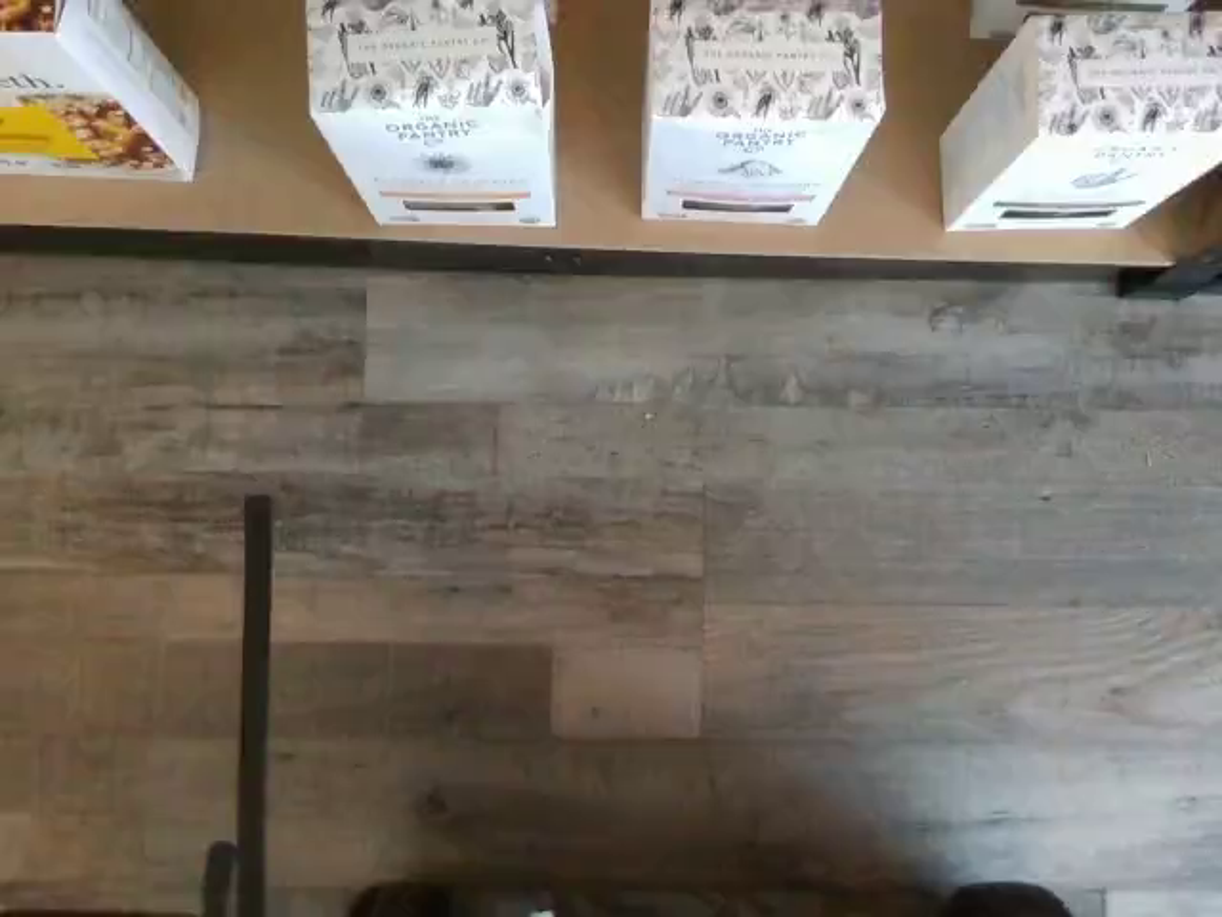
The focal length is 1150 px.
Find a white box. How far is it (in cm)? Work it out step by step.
Position in the image: (766, 106)
Opposite edges: (646, 111), (883, 111)
Size in pixels = 883 - 646 = 237 px
Real size ~ 12.3 cm
Depth = focal length * real size / size in pixels = 1150 * 12.3 / 237 = 59.7 cm
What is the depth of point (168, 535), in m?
0.82
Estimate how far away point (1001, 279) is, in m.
0.85
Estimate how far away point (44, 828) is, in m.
0.80
